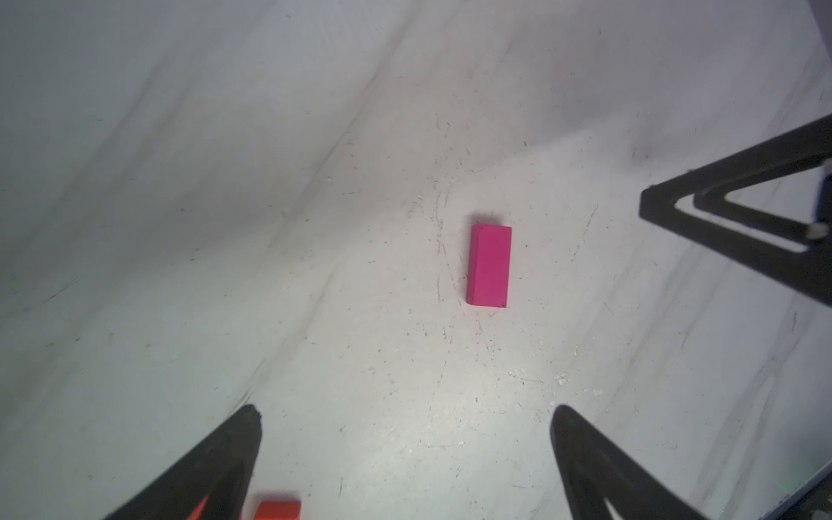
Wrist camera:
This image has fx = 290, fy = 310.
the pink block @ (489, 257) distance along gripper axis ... 140 millimetres
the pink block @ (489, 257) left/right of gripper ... Right
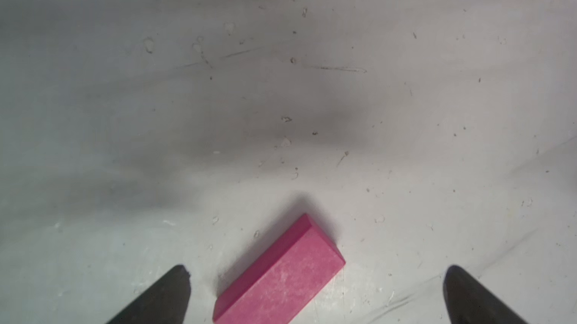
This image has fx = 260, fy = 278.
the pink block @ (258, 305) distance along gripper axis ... 11 millimetres
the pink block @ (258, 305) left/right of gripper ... Left
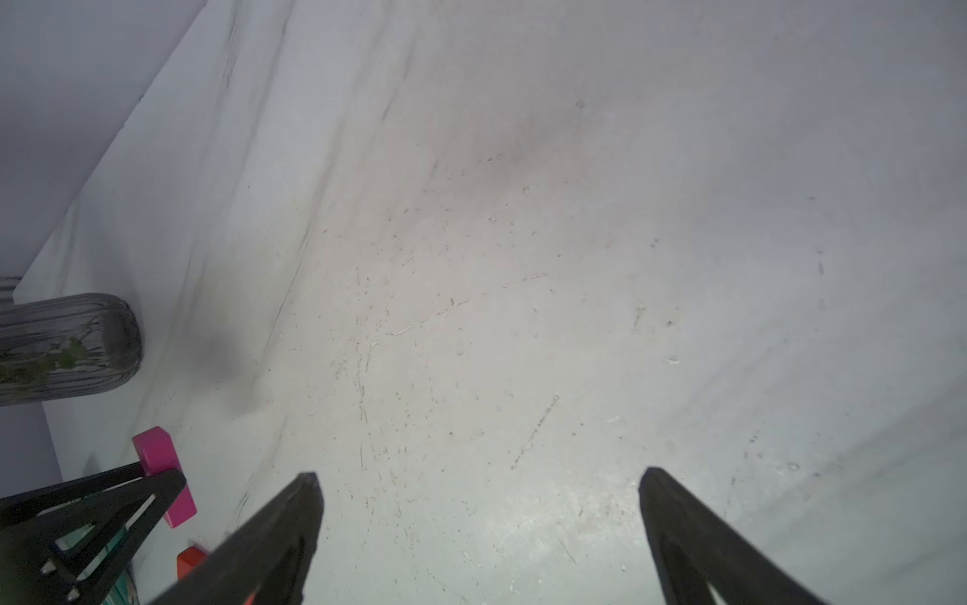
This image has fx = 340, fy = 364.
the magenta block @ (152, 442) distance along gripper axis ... 100 millimetres
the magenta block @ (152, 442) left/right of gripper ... Left
